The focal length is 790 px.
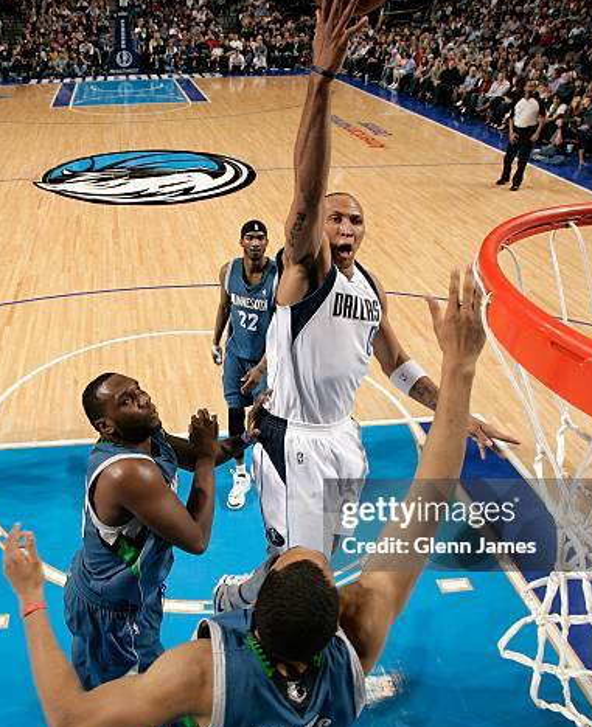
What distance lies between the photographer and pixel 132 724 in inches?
55.2

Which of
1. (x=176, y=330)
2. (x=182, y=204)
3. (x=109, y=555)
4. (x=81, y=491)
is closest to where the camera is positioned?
(x=109, y=555)

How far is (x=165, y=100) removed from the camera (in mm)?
18369

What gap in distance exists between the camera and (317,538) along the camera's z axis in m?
3.03

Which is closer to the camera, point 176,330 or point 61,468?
point 61,468

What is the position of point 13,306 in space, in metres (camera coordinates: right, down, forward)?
(-2.54, -0.51, 7.18)

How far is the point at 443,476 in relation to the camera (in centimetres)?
173

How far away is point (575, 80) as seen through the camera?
15.1 meters

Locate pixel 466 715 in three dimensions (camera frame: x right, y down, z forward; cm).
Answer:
(70, 145, 321)

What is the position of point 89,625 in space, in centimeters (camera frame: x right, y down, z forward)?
(-66, 84, 254)

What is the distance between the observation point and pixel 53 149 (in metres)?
13.4

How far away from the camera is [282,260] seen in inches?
110

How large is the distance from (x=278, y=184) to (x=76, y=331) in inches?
213

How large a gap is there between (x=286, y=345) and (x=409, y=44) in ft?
69.6

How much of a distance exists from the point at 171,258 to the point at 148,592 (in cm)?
610

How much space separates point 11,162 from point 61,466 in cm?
921

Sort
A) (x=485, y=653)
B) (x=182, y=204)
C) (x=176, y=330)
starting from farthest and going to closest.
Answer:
1. (x=182, y=204)
2. (x=176, y=330)
3. (x=485, y=653)

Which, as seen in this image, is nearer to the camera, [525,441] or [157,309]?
[525,441]

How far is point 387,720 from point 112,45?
23.5 meters

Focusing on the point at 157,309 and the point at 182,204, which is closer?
the point at 157,309

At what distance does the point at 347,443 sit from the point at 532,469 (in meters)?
2.16

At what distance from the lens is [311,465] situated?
3035 millimetres

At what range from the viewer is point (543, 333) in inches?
74.3
